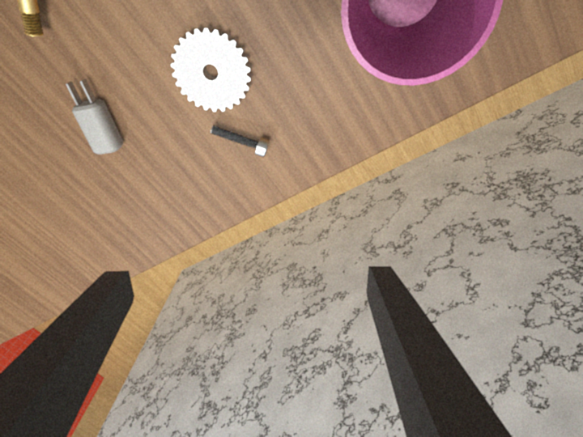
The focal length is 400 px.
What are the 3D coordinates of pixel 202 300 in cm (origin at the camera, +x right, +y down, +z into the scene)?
(-24.2, 22.5, 108.5)

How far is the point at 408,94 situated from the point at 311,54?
0.08 m

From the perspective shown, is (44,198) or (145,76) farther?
(44,198)

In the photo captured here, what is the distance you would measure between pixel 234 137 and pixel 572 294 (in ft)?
1.56

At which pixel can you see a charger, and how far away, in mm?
(95, 120), 315 mm

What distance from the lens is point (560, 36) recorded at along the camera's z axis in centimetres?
25.5

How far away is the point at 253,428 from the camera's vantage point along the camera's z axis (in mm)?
651

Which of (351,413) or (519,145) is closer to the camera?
(351,413)

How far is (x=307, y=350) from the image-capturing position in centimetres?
71.2

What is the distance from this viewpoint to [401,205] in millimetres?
875

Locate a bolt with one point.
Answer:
(242, 140)

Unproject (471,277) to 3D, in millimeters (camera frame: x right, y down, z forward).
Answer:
(281, 93, 620)

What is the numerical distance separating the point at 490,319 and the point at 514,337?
42 millimetres

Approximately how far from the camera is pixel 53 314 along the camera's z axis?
1.672ft

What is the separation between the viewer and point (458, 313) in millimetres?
586

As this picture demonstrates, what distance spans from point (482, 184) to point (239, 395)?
609mm

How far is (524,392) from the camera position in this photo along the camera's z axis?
1.502 ft

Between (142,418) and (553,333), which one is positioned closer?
(553,333)

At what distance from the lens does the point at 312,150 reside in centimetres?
32.6

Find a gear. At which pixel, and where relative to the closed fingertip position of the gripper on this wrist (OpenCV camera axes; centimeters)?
(217, 54), offset (-4.1, -13.3, 17.4)
